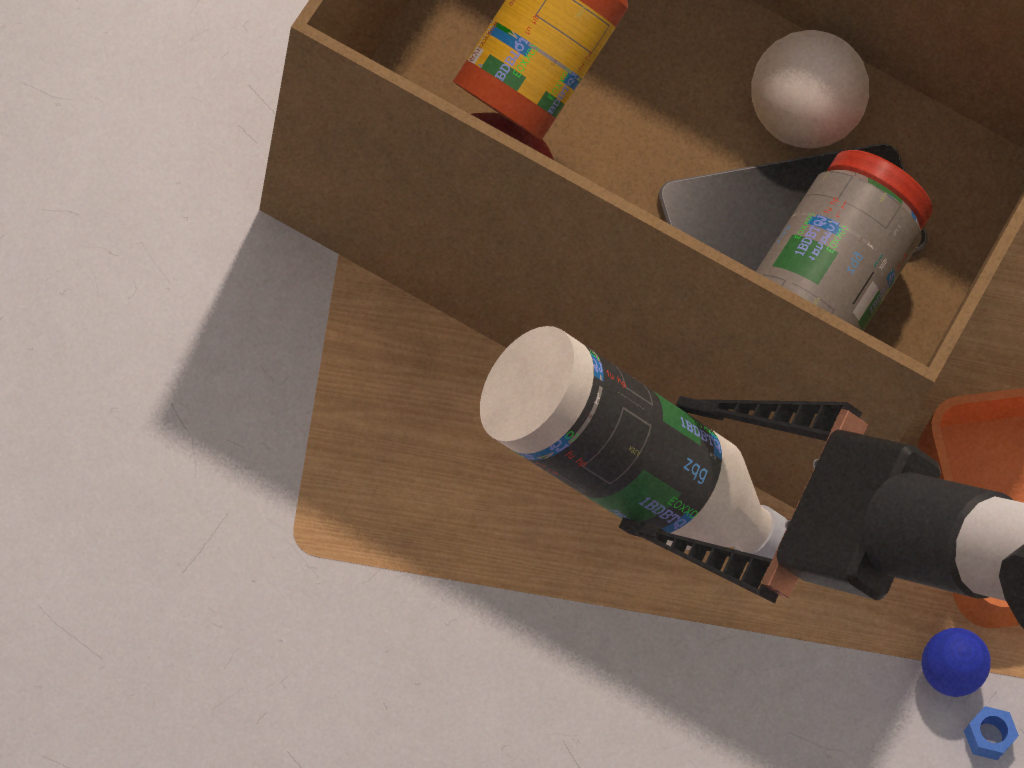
Is the nut near x=996, y=720 at less than 5 m from the camera? Yes or no? -> Yes.
Of the two, the bottle near x=623, y=444 and the spot at x=823, y=161, which one is farther back? -> spot at x=823, y=161
distance from the ball near x=956, y=662 to the bottle near x=623, y=444, in m? Just the number. -> 0.32
How much distance lies between the spot at x=812, y=69 and the spot at x=823, y=161, point to point, in m? Just the number. -> 0.07
